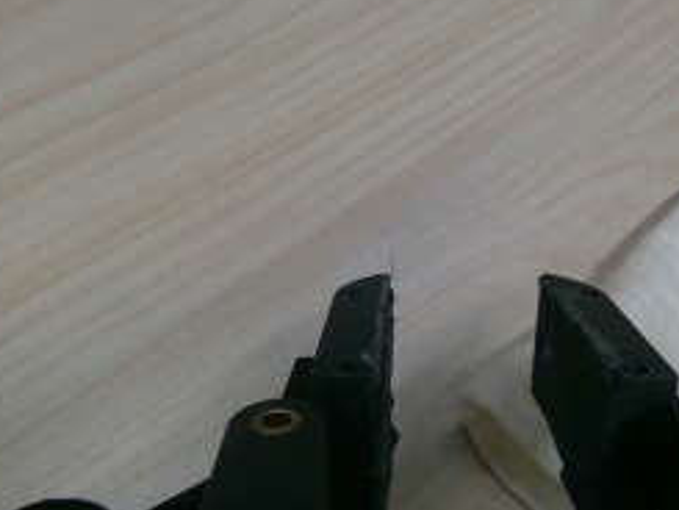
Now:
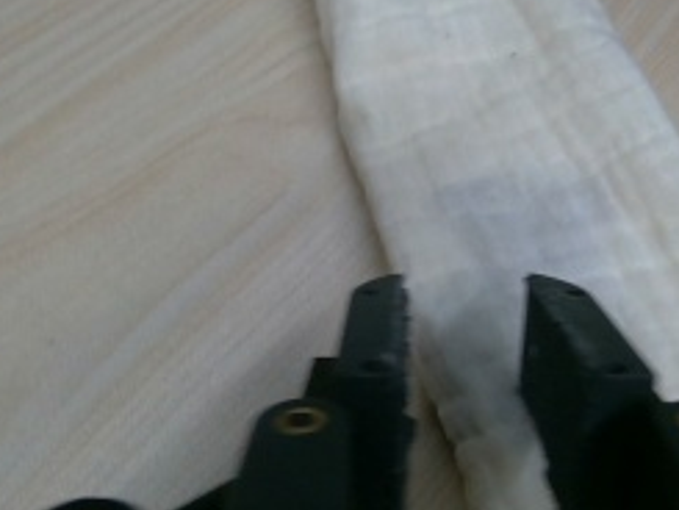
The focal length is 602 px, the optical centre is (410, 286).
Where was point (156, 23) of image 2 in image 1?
[437, 130]
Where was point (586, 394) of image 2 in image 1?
on the gripper
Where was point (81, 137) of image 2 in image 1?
[361, 255]
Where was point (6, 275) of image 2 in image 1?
hidden
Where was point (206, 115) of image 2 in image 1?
[492, 243]
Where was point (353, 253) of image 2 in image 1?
hidden
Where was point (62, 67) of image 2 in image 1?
[341, 173]
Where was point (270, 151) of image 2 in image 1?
hidden
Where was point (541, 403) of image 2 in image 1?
on the gripper
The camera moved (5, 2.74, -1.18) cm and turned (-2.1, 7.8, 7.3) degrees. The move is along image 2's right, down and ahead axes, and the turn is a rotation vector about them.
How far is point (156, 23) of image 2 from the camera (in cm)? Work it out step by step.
Same point in image 1: (437, 130)
Lens distortion: small
Corrected for the turn = (437, 130) rotated by (2.1, -7.8, -7.3) degrees = (333, 108)
Disparity in x = 333 − 156 = 177 px
Pixels from centre = 333 − 410 = -77 px
Depth = (focal length × move right − pixels from centre × move ahead) / disparity = (602 × 5 − (-77) × (-1.18)) / 177 = (3010 − 90.86) / 177 = 2919.14 / 177 = 16.5 cm
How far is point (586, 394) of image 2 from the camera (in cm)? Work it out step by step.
Same point in image 1: it moves with the camera, so can't triangulate
Depth by eye ≈ 7.3 cm
